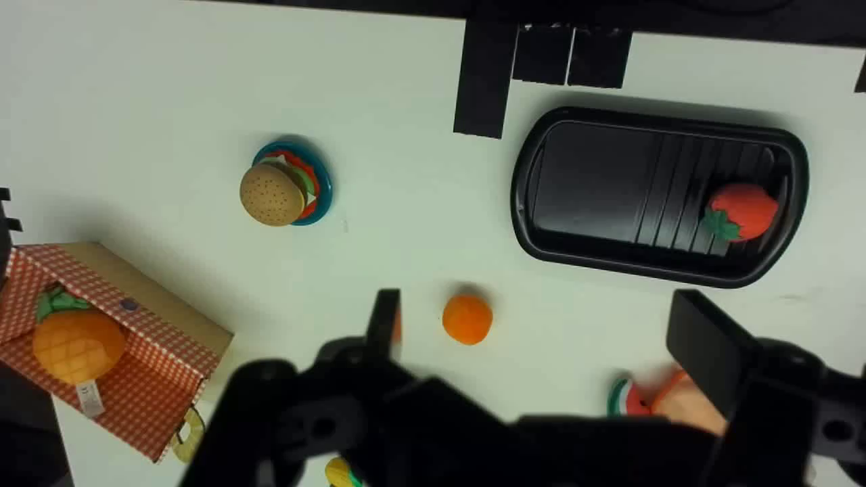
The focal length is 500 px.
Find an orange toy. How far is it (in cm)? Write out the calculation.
Pixel: (467, 316)
Opposite edges: (445, 307), (489, 329)
Size in pixels = √((489 - 445)² + (329 - 307)²) = 49 px
Real size ≈ 5.4 cm
Distance = focal length · real size / size in pixels = 500 · 5.4 / 49 = 55.1 cm
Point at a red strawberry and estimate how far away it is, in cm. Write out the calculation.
Pixel: (741, 208)
Opposite edges: (717, 190), (761, 234)
Size in pixels = √((761 - 717)² + (234 - 190)²) = 62 px
Real size ≈ 5.2 cm
Distance = focal length · real size / size in pixels = 500 · 5.2 / 62 = 41.9 cm
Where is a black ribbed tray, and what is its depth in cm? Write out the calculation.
Pixel: (620, 173)
Opposite edges: (512, 182), (801, 214)
Size in pixels = √((801 - 512)² + (214 - 182)²) = 291 px
Real size ≈ 25.7 cm
Distance = focal length · real size / size in pixels = 500 · 25.7 / 291 = 44.2 cm
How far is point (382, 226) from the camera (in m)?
0.566
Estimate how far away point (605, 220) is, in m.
0.509
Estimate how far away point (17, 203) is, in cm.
66.0
